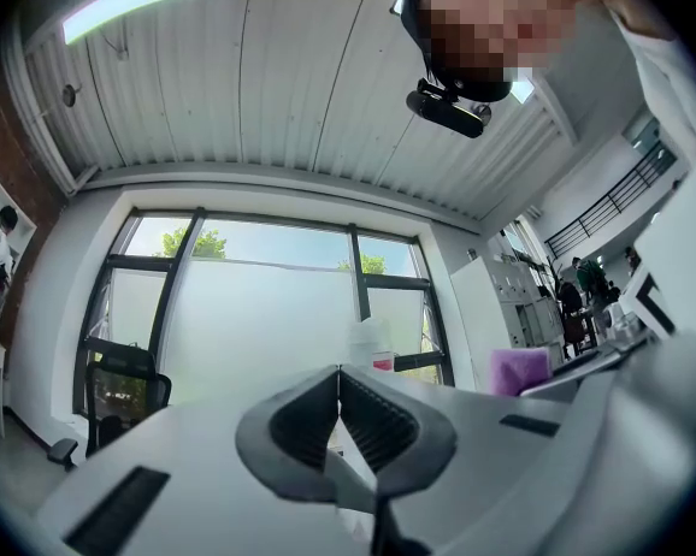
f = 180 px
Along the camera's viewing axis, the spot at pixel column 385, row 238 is 2.12m out.
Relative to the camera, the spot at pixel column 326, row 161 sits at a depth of 1.55m.
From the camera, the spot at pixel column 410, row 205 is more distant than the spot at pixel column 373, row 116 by 0.70m.
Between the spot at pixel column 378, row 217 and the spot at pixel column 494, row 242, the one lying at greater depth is the spot at pixel column 494, row 242.
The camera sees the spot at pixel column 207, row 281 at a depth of 1.30m.
